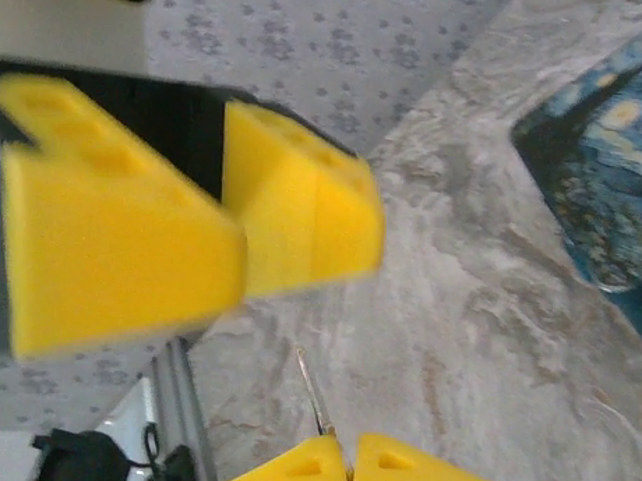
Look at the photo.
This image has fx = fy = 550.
Compute the depth of the point at <405, 241> in camera coordinates. [centimetres] Answer in JSON. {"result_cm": 51.1}
How far back from the lens is the point at <390, 198> in centimetres? Answer in JSON. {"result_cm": 57.5}
The point at <632, 414> — depth in centimetres? Answer in JSON. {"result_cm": 27.9}
Find the distance between the point at <405, 241> and the point at <490, 282>. [centimetres] Answer in JSON. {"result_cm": 11.9}
I'd like to know which is nearer the camera: the point at <402, 292> or the point at <490, 282>. Answer in JSON. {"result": "point at <490, 282>"}
How far does the camera sit from the point at <405, 144> in centimetres? Answer in JSON. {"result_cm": 62.1}
Tell me how far into the scene the point at <578, 226> sits, measured from the camera. [centimetres] Answer in JSON. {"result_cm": 28.5}
